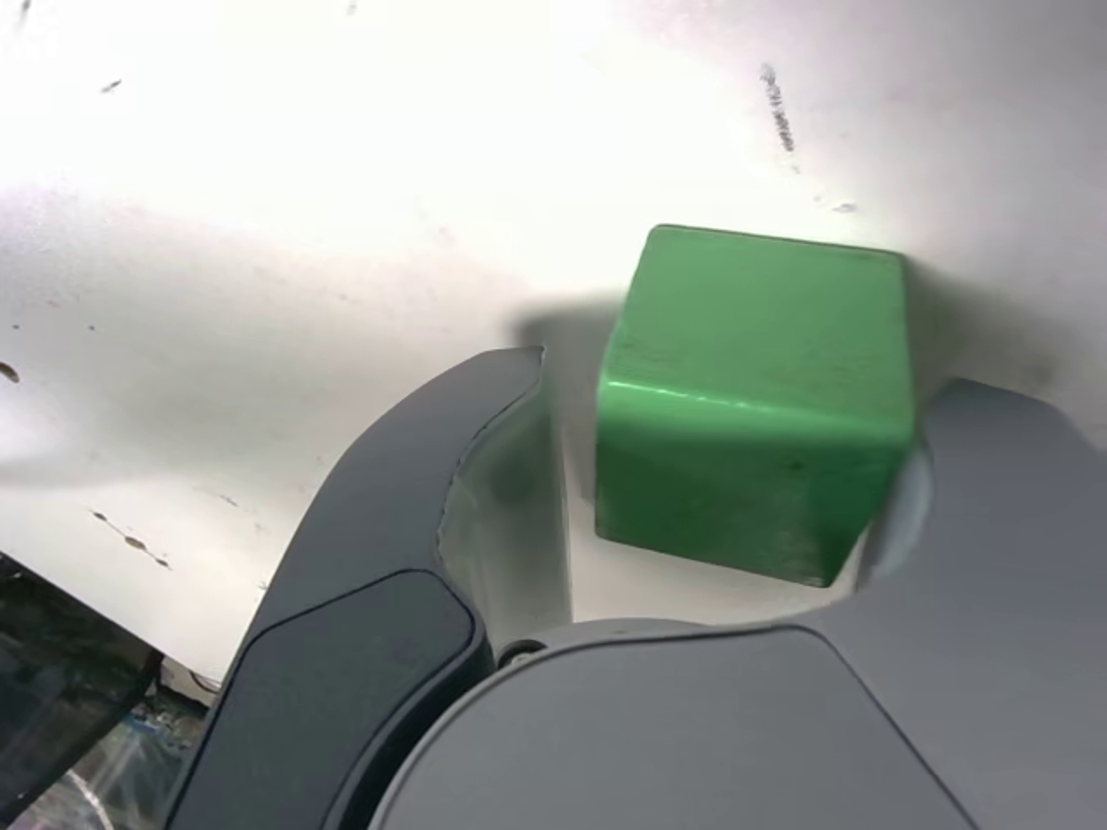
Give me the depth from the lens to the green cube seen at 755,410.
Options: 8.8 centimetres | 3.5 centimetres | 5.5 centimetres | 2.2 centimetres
8.8 centimetres

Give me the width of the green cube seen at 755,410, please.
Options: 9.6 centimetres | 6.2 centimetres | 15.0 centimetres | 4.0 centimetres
4.0 centimetres

